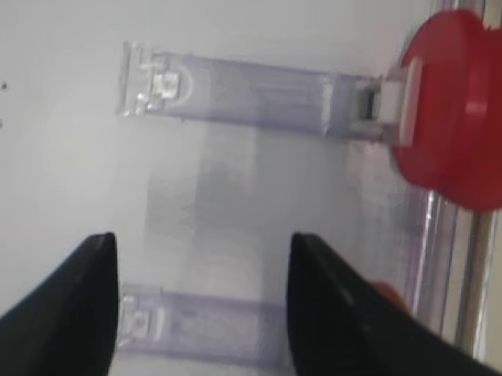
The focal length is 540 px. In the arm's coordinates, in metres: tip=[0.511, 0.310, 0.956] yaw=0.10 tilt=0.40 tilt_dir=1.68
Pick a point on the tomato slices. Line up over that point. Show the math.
Tomato slices: pixel (474, 126)
Where the gripper would land: (199, 189)
Gap right in the image ≈ 0.111 m
Gap up in the image ≈ 0.032 m
Image right, in the arm's axes = (cos(yaw), sin(yaw)) = (cos(0.10), sin(0.10)) = (0.995, 0.100)
Image up, in the arm's axes = (-sin(yaw), cos(yaw)) = (-0.100, 0.995)
Move = gap right × image right + gap up × image up = 0.111 × (0.995, 0.100) + 0.032 × (-0.100, 0.995) = (0.107, 0.043) m
Goal = tip + move = (0.511, 0.310) + (0.107, 0.043) = (0.618, 0.353) m
Distance to move = √(0.107² + 0.043²) = 0.115 m
Already lined up (within 0.02 m)? 0.115 ≥ 0.02, so no
